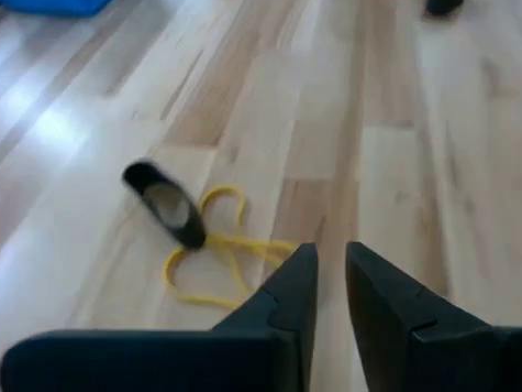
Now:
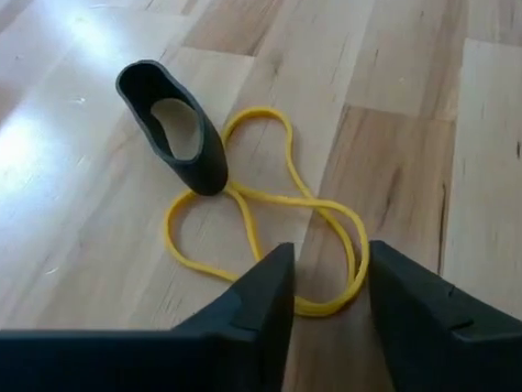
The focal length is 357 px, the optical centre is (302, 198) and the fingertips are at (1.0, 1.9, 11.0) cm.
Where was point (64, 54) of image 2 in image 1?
[71, 157]
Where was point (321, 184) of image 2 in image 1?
[271, 236]
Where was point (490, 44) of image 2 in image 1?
[377, 128]
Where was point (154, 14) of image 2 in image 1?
[139, 122]
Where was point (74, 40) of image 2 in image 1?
[78, 146]
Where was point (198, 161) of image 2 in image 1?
[188, 224]
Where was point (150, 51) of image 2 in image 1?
[138, 149]
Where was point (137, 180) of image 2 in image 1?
[139, 244]
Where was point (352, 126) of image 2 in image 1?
[289, 192]
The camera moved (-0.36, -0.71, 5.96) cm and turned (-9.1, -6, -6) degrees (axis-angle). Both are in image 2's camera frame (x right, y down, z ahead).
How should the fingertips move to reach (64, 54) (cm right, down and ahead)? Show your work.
Match in image 1: (71, 157)
Lens distortion: small
With the camera's turn undone = (71, 157) rotated by (9.1, 6, 6) degrees = (122, 80)
Disparity in x = 122 − 64 = 58 px
Pixels from centre = 122 − 302 = -180 px
Depth = (focal length × move right − pixels from centre × move ahead) / disparity = (357 × (-0.36) − (-180) × 5.96) / 58 = (-128.52 − (-1072.8)) / 58 = 944.28 / 58 = 16.3 cm
Right of the camera = (x − centre x) × depth / focal length = (64 − 302) × 16.3 / 357 = -10.9 cm
Down from the camera = (y − centre y) × depth / focal length = (54 − 198) × 16.3 / 357 = -6.6 cm
From the fingertips = (right, down, depth) − fingertips = (-10.9, -6.6, 16.3) − (1.0, 1.9, 11.0) = (-11.9, -8.5, 5.3) cm
If I closed now, would that point be between the fingertips? no
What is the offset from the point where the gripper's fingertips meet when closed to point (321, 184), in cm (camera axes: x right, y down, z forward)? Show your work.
Match in image 1: (271, 236)
Lens distortion: small
With the camera's turn undone = (271, 236) rotated by (9.1, 6, 6) degrees = (308, 178)
Disparity in x = 308 − 321 = -13 px
Pixels from centre = 308 − 302 = 6 px
Depth = (focal length × move right − pixels from centre × move ahead) / disparity = (357 × (-0.36) − 6 × 5.96) / (-13) = (-128.52 − 35.76) / (-13) = -164.28 / (-13) = 12.6 cm
Right of the camera = (x − centre x) × depth / focal length = (321 − 302) × 12.6 / 357 = 0.7 cm
Down from the camera = (y − centre y) × depth / focal length = (184 − 198) × 12.6 / 357 = -0.5 cm
From the fingertips = (right, down, depth) − fingertips = (0.7, -0.5, 12.6) − (1.0, 1.9, 11.0) = (-0.3, -2.4, 1.6) cm
If I closed now, would that point be between the fingertips? no
